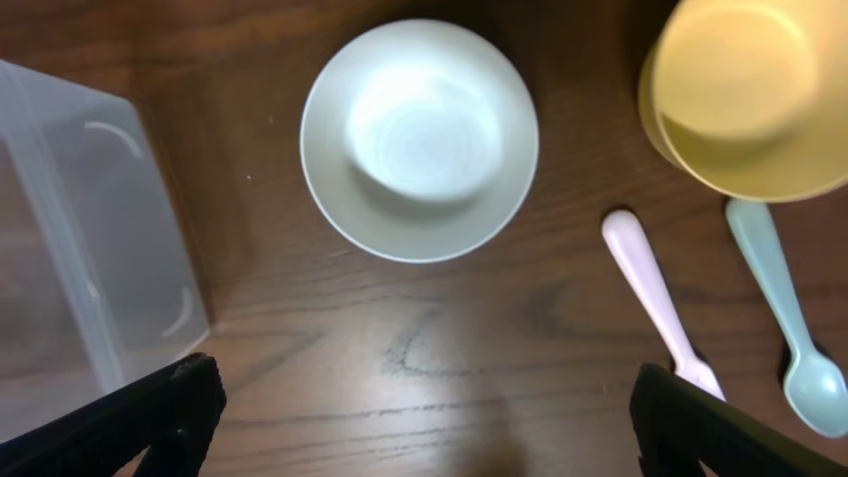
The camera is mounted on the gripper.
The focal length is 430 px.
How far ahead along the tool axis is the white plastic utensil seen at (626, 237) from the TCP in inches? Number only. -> 6.3
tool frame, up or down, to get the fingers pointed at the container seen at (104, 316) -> down
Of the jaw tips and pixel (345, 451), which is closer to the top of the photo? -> the jaw tips
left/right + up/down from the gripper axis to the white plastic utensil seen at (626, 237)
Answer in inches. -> 4.8 to the right, then 1.4 down
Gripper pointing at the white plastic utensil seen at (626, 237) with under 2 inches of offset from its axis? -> no
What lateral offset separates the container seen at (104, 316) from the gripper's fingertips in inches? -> 5.4 to the left
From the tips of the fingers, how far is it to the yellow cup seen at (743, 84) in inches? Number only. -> 10.4
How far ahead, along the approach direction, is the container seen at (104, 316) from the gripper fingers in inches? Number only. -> 3.2
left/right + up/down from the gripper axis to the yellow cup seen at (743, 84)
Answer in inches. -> 7.2 to the right, then 2.0 up
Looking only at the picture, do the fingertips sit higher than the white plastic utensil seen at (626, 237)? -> no
